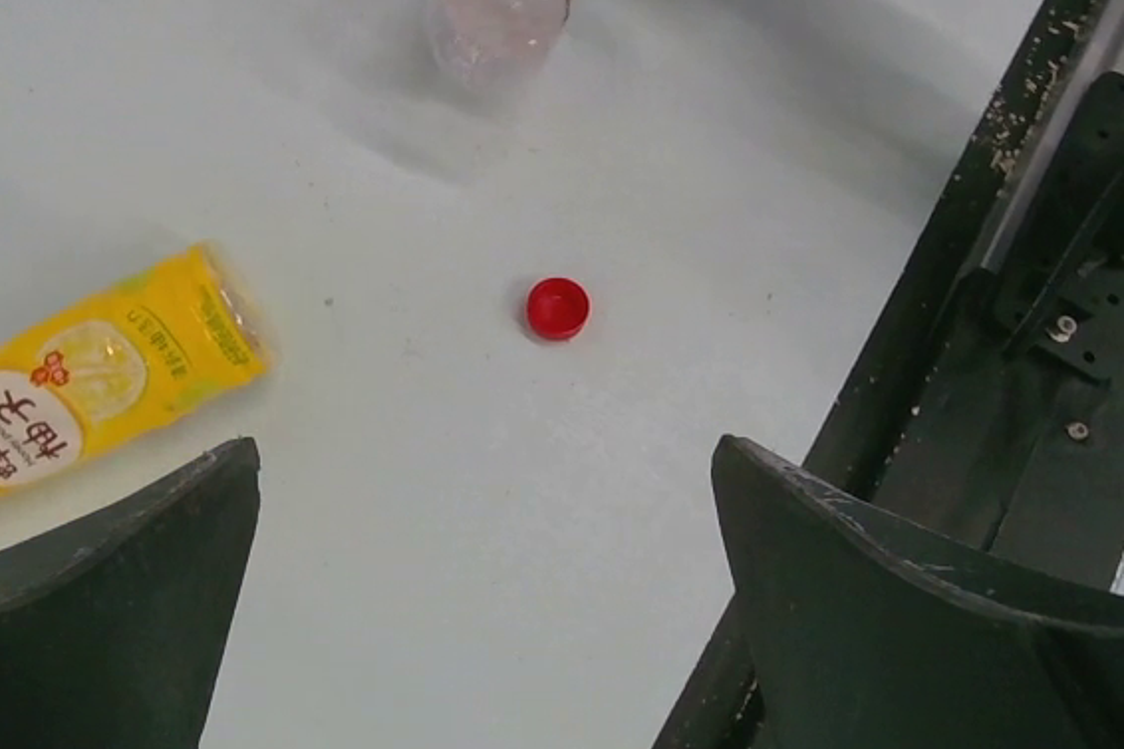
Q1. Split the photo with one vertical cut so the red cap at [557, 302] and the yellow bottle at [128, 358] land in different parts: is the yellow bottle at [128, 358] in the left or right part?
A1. left

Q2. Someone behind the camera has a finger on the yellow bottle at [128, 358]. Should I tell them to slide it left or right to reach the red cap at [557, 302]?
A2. right

